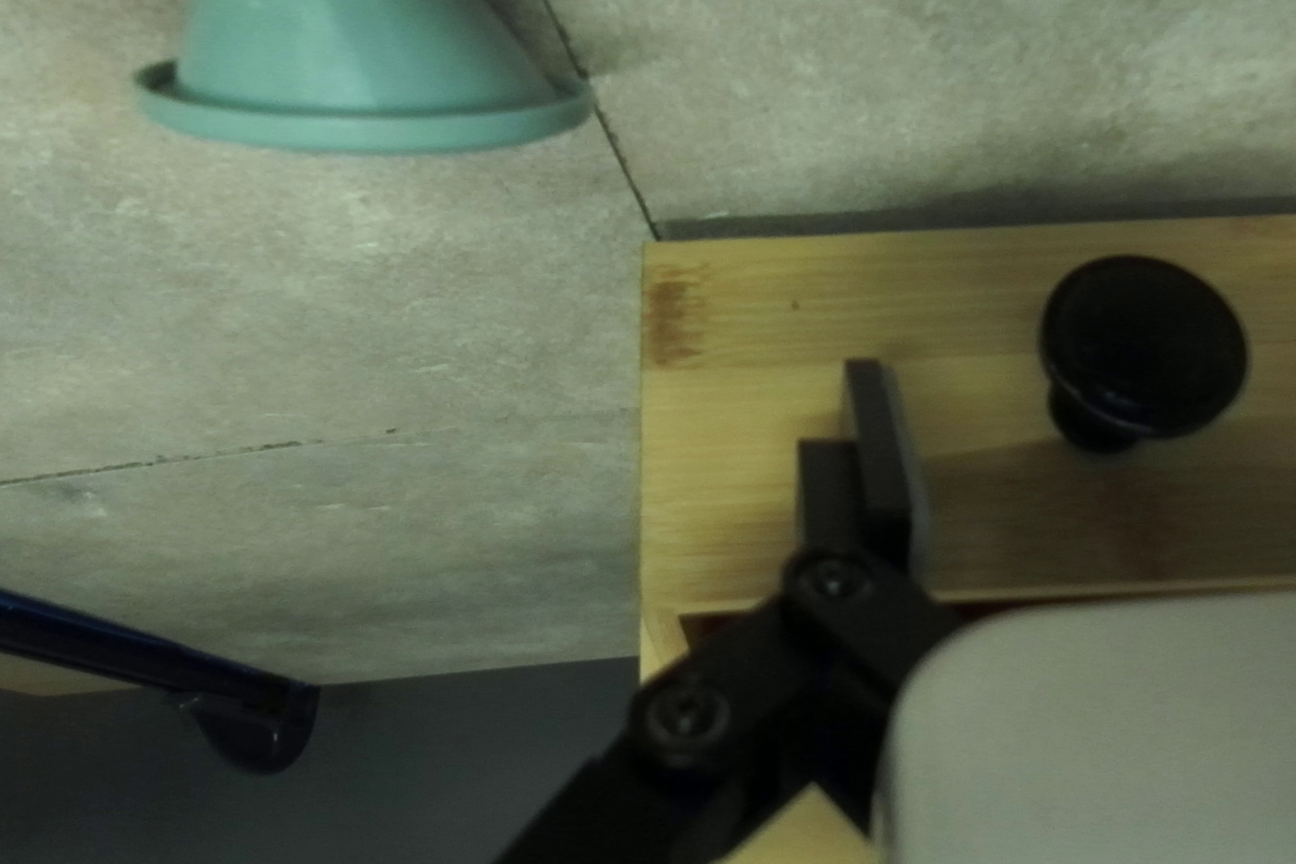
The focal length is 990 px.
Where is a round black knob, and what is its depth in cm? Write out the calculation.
Pixel: (1142, 334)
Opposite edges: (1045, 371), (1238, 322)
Span in the image = √((1238 − 1045)² + (371 − 322)²) = 199 px
Physical span ≈ 3.2 cm
Distance = focal length × physical span / span in the image = 990 × 3.2 / 199 = 15.9 cm
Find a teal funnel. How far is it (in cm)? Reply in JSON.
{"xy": [353, 53], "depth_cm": 10.6}
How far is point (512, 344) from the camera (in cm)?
23.3
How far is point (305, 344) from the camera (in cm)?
22.8
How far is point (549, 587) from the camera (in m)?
0.416
